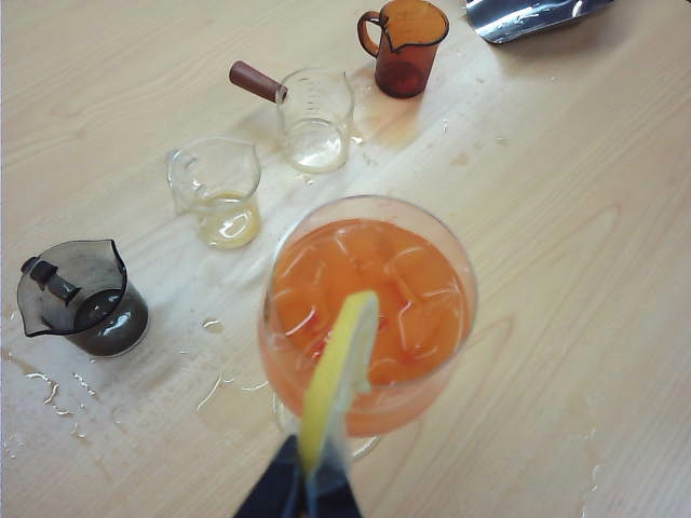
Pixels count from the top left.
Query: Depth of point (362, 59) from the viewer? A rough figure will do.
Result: Roughly 47 cm.
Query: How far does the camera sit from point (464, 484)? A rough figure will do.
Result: About 31 cm.
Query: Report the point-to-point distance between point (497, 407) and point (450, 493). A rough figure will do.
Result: 7 cm
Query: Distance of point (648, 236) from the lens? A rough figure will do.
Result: I'd estimate 41 cm.
